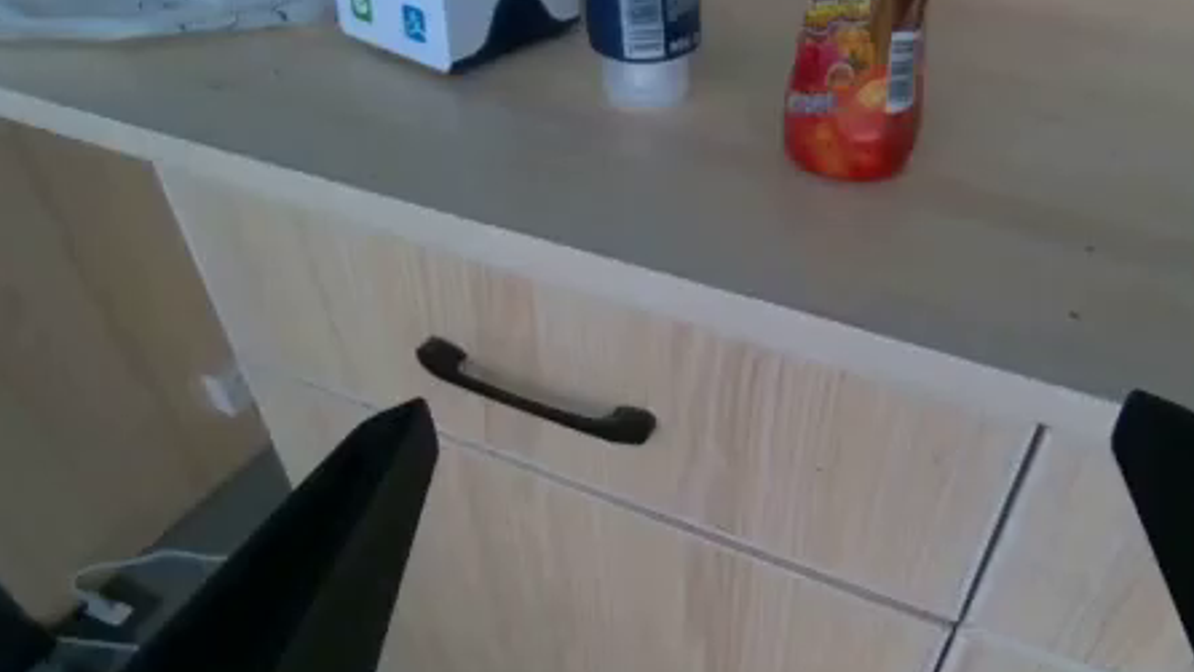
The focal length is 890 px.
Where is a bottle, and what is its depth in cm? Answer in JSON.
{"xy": [849, 78], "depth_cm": 38.4}
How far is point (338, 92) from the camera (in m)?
0.472
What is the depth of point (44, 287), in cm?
116.7
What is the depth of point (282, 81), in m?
0.479
